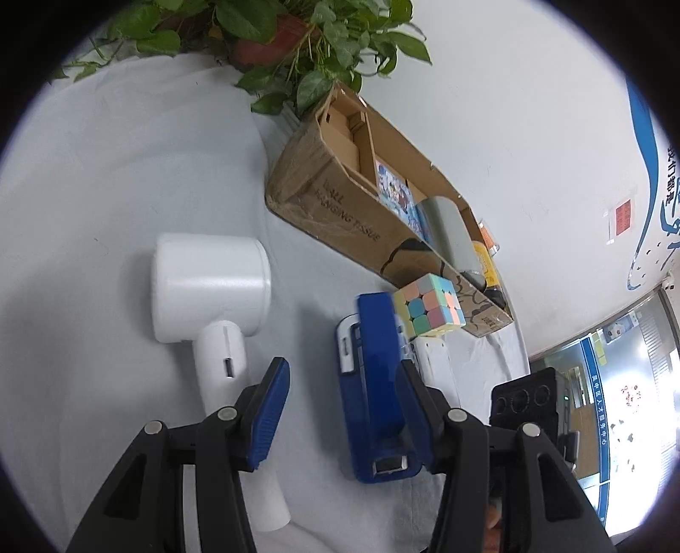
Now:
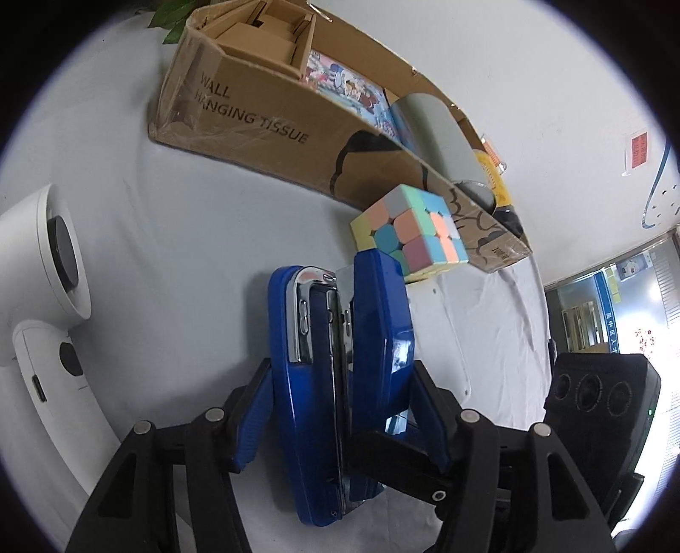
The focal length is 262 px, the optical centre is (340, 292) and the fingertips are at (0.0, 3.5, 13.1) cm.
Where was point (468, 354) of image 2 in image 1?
[462, 394]
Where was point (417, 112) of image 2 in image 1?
[436, 213]
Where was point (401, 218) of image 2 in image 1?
[427, 295]
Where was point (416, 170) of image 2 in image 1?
[438, 263]
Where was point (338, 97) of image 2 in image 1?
[387, 200]
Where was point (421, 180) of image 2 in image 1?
[439, 269]
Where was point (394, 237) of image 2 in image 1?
[422, 306]
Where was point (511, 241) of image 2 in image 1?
[496, 312]
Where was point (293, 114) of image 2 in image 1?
[375, 222]
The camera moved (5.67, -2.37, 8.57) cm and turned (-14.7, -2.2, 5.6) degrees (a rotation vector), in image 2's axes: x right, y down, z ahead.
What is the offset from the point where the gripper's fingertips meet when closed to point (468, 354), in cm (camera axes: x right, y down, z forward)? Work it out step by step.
In image 1: (462, 394)
Lens distortion: too large to triangulate
Depth ~ 24.1 cm
Right of the camera ~ 13.1 cm
Down from the camera ~ 6.3 cm
From the fingertips = (right, down, depth) - fingertips = (13.1, 6.3, 24.1) - (0.0, 3.5, 13.1) = (13.1, 2.8, 11.0) cm
Is that point where the fingertips would close? no
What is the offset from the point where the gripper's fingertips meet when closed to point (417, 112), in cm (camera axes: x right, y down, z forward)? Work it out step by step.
In image 1: (436, 213)
Lens distortion: too large to triangulate
Depth ~ 22.4 cm
Right of the camera ~ 8.3 cm
Down from the camera ~ -19.3 cm
From the fingertips = (right, down, depth) - fingertips = (8.3, -19.3, 22.4) - (0.0, 3.5, 13.1) = (8.3, -22.8, 9.3) cm
Is that point where the fingertips would close? no
